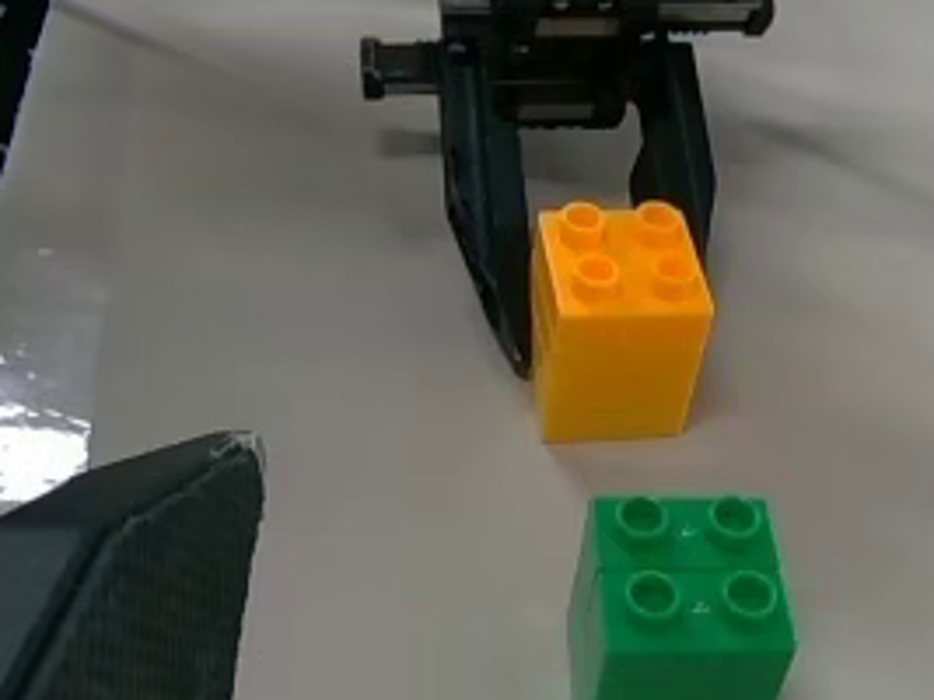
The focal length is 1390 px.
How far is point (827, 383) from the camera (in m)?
0.309
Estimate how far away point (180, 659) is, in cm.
8.2
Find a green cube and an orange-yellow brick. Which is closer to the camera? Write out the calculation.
Green cube: at (683, 645), depth ≈ 21.8 cm
Orange-yellow brick: at (620, 299), depth ≈ 26.8 cm
Depths: 21.8 < 26.8
Answer: green cube
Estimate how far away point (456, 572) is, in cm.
26.0
